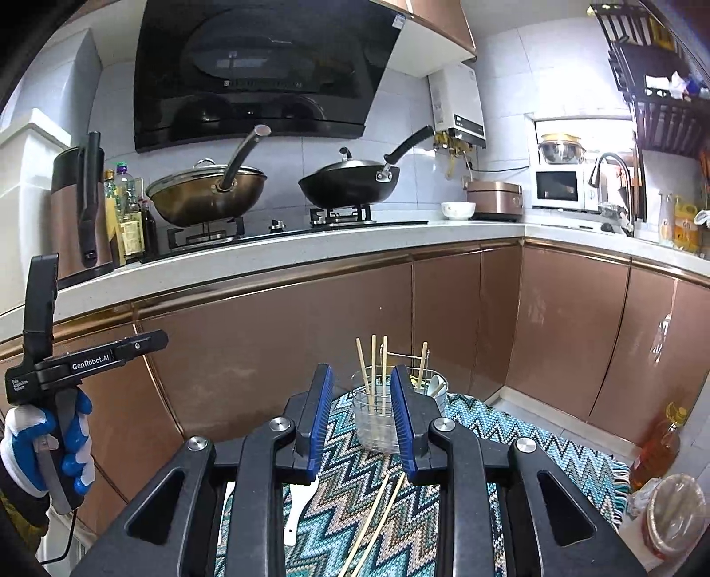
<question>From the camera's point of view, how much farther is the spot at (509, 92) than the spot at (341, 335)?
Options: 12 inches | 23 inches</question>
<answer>23 inches</answer>
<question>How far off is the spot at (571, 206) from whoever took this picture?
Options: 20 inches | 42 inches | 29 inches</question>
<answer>42 inches</answer>
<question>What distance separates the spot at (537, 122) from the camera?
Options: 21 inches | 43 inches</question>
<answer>43 inches</answer>
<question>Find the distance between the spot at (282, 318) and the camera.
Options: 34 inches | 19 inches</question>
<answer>19 inches</answer>
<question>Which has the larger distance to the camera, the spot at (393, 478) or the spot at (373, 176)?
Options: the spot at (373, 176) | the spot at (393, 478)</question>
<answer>the spot at (373, 176)</answer>
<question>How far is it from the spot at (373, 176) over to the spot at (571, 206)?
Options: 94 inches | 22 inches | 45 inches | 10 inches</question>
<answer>45 inches</answer>
